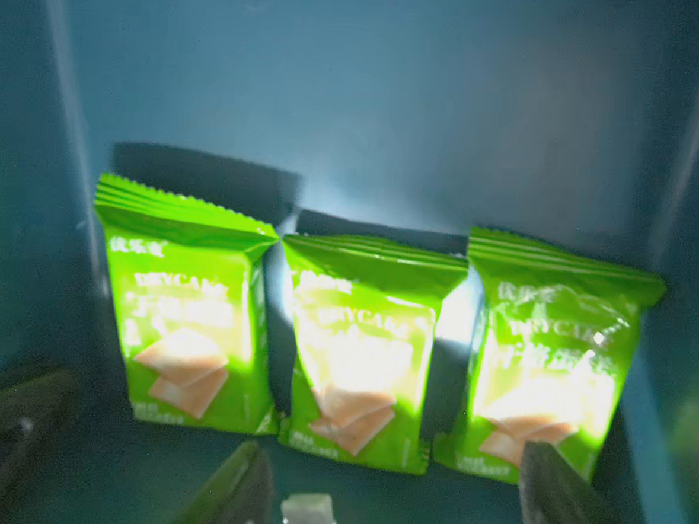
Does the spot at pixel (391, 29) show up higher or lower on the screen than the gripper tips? Higher.
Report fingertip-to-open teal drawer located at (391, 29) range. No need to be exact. ~95 mm.
